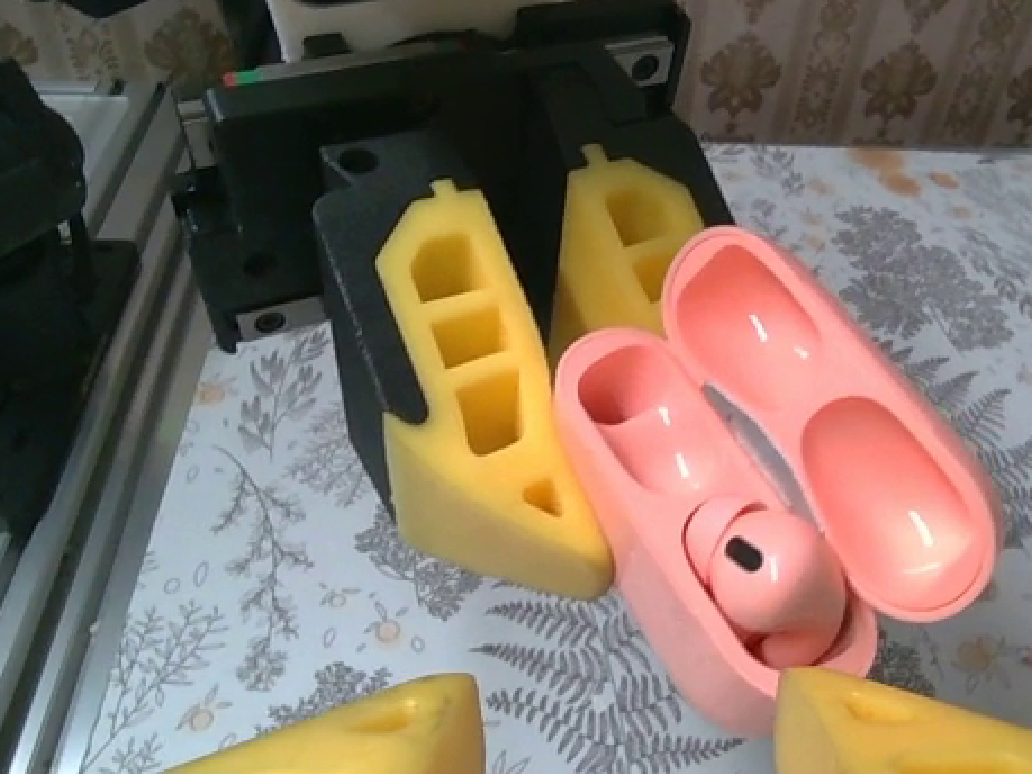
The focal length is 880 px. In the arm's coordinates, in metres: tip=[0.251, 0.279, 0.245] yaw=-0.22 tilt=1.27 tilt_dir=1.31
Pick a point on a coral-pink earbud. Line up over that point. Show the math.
Coral-pink earbud: at (776, 579)
Spot straight below the gripper: below the picture
Error right in the picture: about 0.016 m
Error up in the picture: about 0.013 m
Picture right, in the arm's axes = (cos(yaw), sin(yaw)) = (cos(-0.22), sin(-0.22)) = (0.976, -0.218)
Picture up, in the arm's axes = (-sin(yaw), cos(yaw)) = (0.218, 0.976)
Move = error right * picture right + error up * picture up = 0.016 * (0.976, -0.218) + 0.013 * (0.218, 0.976) = (0.018, 0.009) m
Goal = tip + move = (0.251, 0.279) + (0.018, 0.009) = (0.269, 0.288) m
Length of the move = sqrt(0.018^2 + 0.009^2) = 0.02012 m
Already lined up (within 0.02 m)? 0.02012 >= 0.02, so no
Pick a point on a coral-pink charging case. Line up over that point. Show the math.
Coral-pink charging case: at (900, 500)
Spot straight below the gripper: below the picture
Error right in the picture: about 0.033 m
Error up in the picture: about 0.025 m
Picture right, in the arm's axes = (cos(yaw), sin(yaw)) = (cos(-0.22), sin(-0.22)) = (0.976, -0.218)
Picture up, in the arm's axes = (-sin(yaw), cos(yaw)) = (0.218, 0.976)
Move = error right * picture right + error up * picture up = 0.033 * (0.976, -0.218) + 0.025 * (0.218, 0.976) = (0.038, 0.017) m
Goal = tip + move = (0.251, 0.279) + (0.038, 0.017) = (0.289, 0.296) m
Length of the move = sqrt(0.038^2 + 0.017^2) = 0.042 m
Already lined up (within 0.02 m)? 0.042 >= 0.02, so no
